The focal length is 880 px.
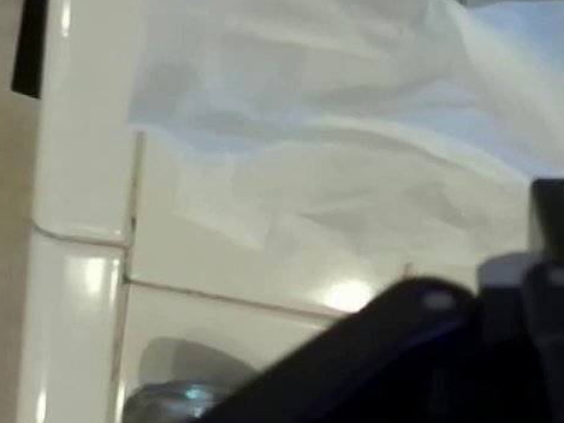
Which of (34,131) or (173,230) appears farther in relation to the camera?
(34,131)

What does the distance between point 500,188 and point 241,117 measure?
0.322 ft

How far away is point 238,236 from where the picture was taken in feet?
1.18

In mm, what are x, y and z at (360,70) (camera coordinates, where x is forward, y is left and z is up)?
(308, -27, 50)

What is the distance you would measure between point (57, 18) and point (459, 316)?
10.43 inches

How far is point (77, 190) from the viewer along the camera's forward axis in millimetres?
365

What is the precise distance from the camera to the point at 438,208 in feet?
1.10

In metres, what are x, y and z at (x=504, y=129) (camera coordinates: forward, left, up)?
(0.301, -0.078, 0.029)

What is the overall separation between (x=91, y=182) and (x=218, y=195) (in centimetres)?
4.9

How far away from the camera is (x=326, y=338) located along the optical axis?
0.12 meters

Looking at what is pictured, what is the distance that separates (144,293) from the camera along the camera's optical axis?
0.38 metres

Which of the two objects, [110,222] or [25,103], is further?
[25,103]

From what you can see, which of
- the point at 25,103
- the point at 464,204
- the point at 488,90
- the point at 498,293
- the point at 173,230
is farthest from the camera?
the point at 25,103

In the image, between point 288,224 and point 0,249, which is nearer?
point 288,224

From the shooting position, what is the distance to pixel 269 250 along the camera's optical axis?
1.183 feet

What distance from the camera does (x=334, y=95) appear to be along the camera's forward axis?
1.009ft

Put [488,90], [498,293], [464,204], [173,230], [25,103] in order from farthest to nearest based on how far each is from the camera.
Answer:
1. [25,103]
2. [173,230]
3. [464,204]
4. [488,90]
5. [498,293]

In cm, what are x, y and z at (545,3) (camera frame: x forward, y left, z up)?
(30.6, -9.5, 7.6)

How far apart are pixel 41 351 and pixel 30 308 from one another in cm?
1.9

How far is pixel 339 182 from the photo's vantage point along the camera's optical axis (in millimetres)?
331

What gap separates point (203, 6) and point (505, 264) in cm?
20.8

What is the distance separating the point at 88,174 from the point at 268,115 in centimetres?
8.9

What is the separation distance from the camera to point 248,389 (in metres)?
0.11
